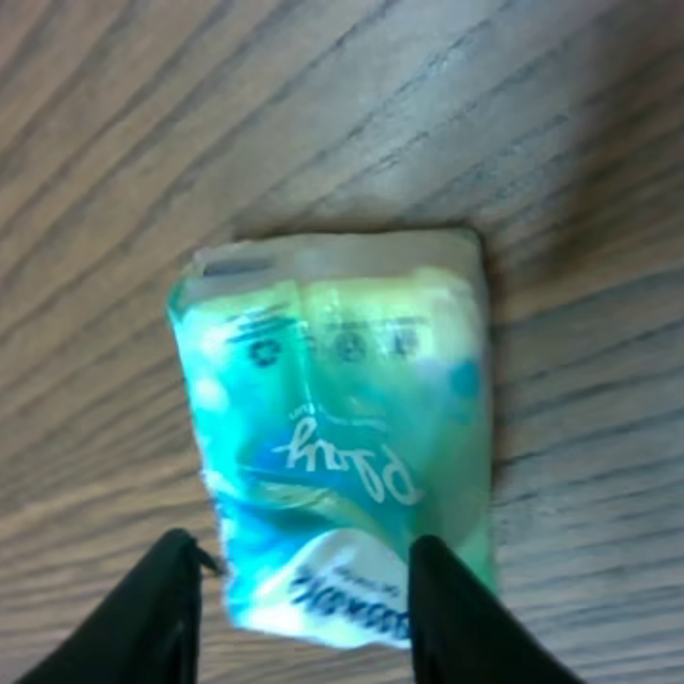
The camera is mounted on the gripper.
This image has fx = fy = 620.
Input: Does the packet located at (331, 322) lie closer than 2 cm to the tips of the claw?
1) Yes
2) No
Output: 2)
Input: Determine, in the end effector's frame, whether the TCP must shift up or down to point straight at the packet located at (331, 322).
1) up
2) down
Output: 1)
